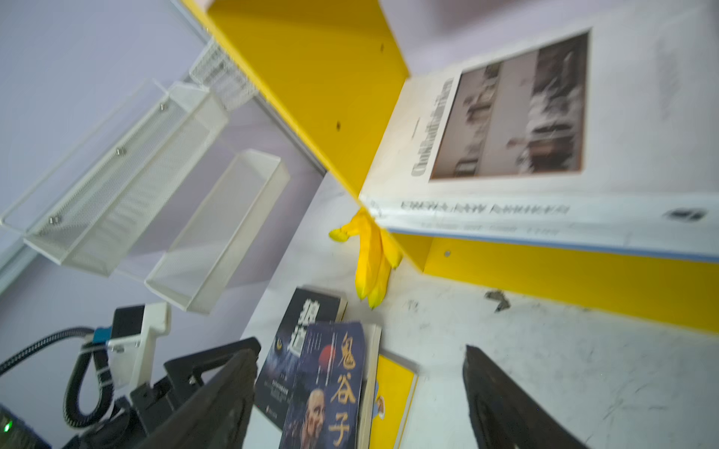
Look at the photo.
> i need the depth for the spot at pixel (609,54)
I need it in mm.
It's roughly 195 mm from the lens.
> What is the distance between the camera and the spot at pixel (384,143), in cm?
The camera is 31 cm from the spot at pixel (384,143).
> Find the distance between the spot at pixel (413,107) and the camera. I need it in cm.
31 cm, roughly.
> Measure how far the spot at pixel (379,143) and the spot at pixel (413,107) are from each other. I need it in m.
Estimated: 0.06 m.
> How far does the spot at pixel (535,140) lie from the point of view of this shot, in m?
Approximately 0.20 m.
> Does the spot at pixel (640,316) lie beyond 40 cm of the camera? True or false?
false
